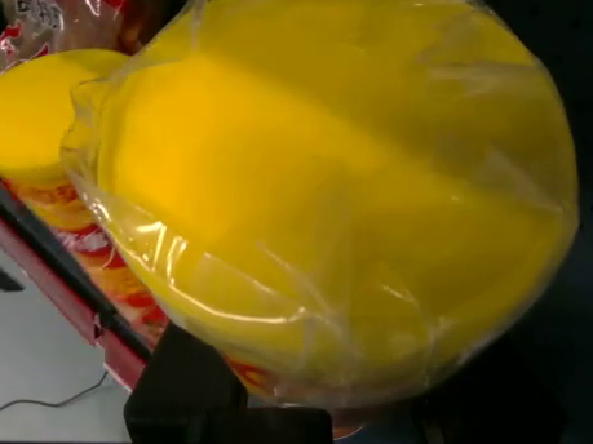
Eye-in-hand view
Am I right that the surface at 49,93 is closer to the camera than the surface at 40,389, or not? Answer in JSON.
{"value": true}
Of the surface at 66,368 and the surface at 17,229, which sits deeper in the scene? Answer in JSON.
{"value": "surface at 66,368"}
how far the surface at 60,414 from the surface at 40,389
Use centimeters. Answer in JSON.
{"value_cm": 9.9}
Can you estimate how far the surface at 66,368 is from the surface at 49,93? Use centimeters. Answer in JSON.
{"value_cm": 131.2}
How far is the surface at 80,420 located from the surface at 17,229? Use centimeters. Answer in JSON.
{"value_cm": 99.7}
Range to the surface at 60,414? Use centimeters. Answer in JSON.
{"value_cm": 116.6}
